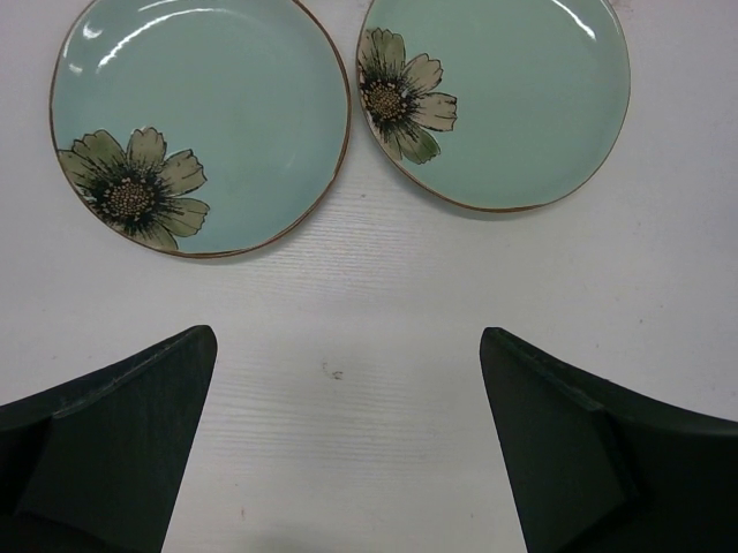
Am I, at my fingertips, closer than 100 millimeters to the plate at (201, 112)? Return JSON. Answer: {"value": false}
